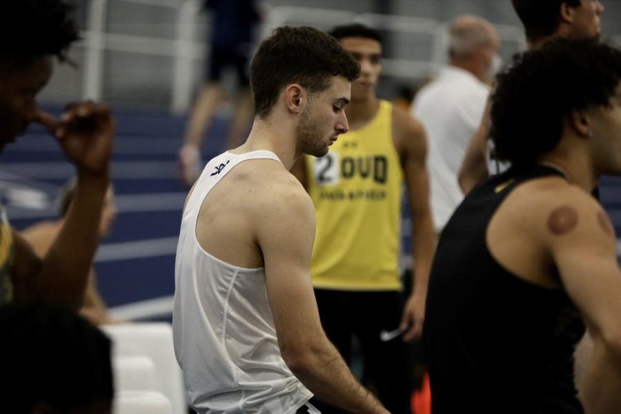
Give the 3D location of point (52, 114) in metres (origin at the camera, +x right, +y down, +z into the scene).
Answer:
(-3.13, -1.13, 25.31)

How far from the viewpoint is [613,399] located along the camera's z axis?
465 cm

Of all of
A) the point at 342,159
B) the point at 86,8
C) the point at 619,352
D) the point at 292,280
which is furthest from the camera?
the point at 86,8

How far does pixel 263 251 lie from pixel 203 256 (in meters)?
0.22

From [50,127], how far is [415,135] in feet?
13.8

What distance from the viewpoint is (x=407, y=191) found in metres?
10.0

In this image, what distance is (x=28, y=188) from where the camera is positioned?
21012 mm

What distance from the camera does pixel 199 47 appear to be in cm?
3398

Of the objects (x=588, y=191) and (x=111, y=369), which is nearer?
(x=111, y=369)

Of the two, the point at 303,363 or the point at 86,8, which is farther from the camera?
the point at 86,8

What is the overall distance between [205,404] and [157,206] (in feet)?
52.0

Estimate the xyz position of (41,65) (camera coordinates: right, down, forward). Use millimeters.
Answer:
(-651, -342, 5036)

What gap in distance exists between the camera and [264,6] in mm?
34777

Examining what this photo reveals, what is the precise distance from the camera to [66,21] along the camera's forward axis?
204 inches

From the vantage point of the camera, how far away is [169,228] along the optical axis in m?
20.2

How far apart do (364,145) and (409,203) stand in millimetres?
508

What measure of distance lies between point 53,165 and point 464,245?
18.1 m

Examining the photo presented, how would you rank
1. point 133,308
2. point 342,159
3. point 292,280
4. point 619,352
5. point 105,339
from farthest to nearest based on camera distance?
1. point 133,308
2. point 342,159
3. point 292,280
4. point 619,352
5. point 105,339

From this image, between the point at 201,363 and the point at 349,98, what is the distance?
39.4 inches

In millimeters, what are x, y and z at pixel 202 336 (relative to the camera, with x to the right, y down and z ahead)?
(-289, 346, 5577)

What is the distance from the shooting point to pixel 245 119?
21.1m

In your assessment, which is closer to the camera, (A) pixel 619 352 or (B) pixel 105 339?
(B) pixel 105 339

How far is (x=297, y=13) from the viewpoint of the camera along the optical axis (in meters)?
34.1
